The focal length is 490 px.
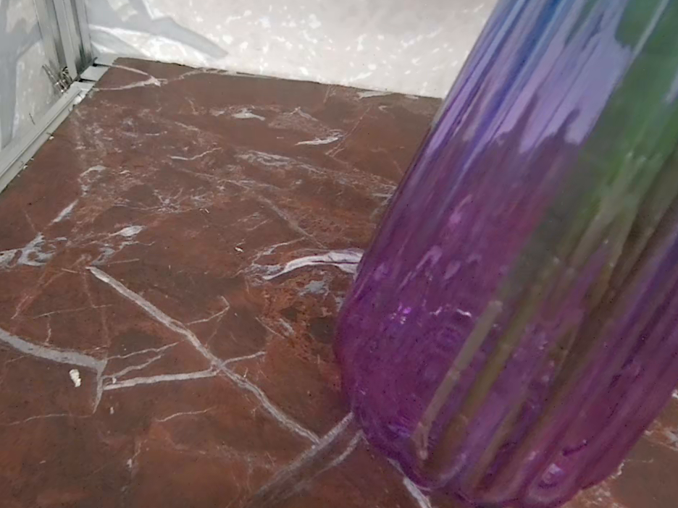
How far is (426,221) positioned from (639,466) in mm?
148

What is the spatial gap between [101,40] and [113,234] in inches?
10.69

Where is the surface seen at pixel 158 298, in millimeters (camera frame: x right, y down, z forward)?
(-91, 21, 230)

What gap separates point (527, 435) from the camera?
162 mm

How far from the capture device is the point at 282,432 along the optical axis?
197mm

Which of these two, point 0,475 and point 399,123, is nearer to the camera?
point 0,475

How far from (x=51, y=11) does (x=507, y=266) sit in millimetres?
433

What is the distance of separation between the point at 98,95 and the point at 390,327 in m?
0.307

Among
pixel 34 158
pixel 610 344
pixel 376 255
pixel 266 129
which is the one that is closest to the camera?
pixel 610 344

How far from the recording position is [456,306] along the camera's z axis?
144mm

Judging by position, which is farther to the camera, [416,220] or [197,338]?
[197,338]

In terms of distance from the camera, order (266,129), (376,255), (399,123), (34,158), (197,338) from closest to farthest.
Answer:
1. (376,255)
2. (197,338)
3. (34,158)
4. (266,129)
5. (399,123)

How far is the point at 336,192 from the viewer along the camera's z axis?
31.3 cm

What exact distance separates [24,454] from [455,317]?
0.163 meters

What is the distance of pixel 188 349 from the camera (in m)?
0.214

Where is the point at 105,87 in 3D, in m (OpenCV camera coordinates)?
(-0.186, -0.125, 0.359)

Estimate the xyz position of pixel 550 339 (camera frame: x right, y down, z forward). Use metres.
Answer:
(0.052, 0.021, 0.141)

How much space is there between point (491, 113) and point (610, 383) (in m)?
0.077

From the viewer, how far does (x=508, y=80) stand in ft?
0.399

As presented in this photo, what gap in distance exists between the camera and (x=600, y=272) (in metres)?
0.129

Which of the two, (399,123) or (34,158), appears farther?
(399,123)

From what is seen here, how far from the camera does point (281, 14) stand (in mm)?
418

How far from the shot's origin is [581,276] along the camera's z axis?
13.0 cm
